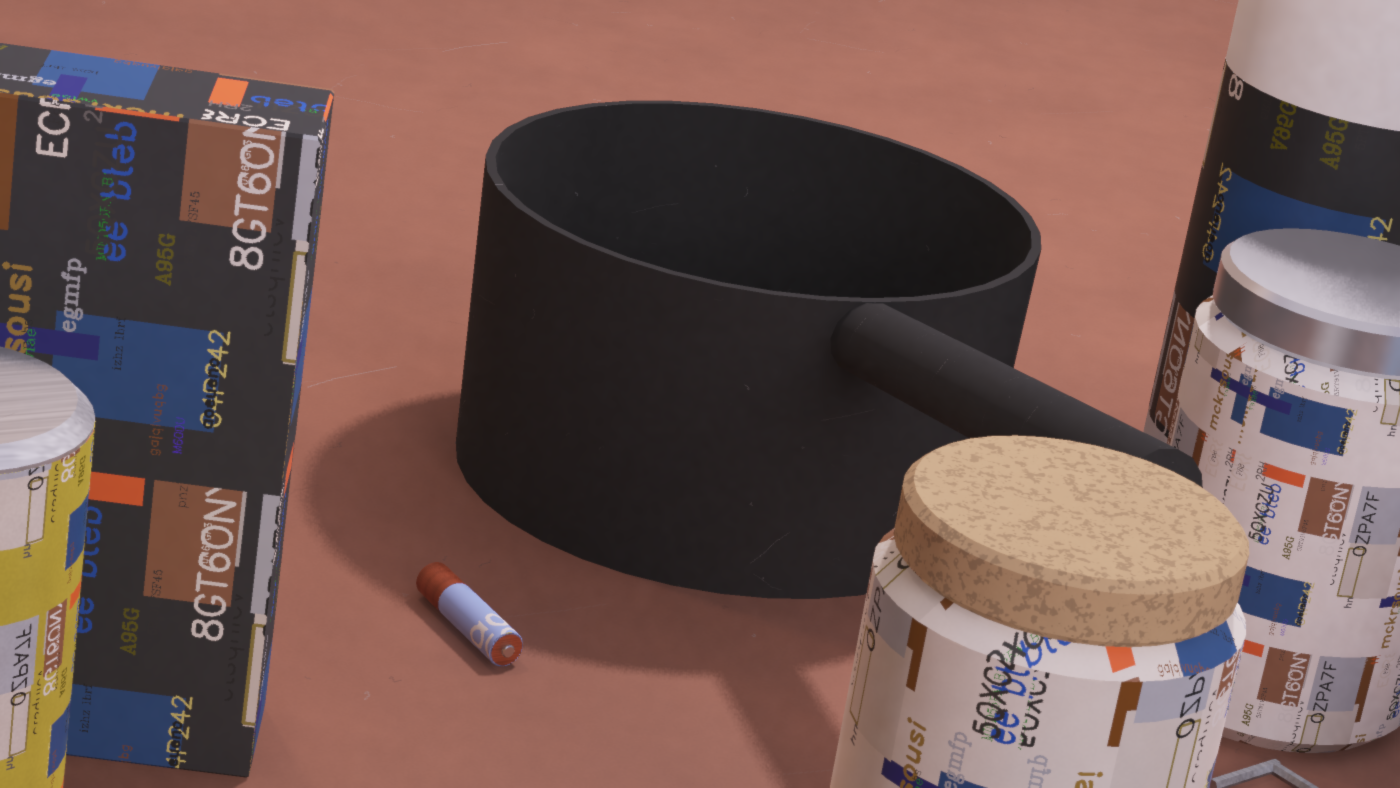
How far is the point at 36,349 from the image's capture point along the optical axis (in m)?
0.774

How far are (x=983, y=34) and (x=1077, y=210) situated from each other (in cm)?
24.2

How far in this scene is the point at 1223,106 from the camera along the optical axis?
984 mm

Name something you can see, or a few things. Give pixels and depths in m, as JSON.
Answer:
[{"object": "pot", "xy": [737, 380], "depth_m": 0.930}, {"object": "jar", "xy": [1045, 625], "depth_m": 0.659}]

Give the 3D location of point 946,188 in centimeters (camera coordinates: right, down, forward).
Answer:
(7.9, -6.6, 105.3)

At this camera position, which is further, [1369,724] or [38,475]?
[1369,724]

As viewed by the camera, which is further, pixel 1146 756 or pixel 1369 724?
pixel 1369 724

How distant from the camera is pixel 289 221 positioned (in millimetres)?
763

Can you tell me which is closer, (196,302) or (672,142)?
(196,302)

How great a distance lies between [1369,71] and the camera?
94.2 centimetres

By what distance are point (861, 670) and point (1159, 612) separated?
0.227 feet

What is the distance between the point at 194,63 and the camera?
1335mm

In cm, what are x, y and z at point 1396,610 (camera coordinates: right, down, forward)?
(19.1, 5.9, 90.2)

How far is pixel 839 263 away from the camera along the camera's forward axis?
1.083 m

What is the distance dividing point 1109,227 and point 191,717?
0.601 meters

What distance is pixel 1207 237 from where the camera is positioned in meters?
0.990

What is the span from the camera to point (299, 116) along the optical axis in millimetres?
767

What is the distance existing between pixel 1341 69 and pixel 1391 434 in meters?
0.124
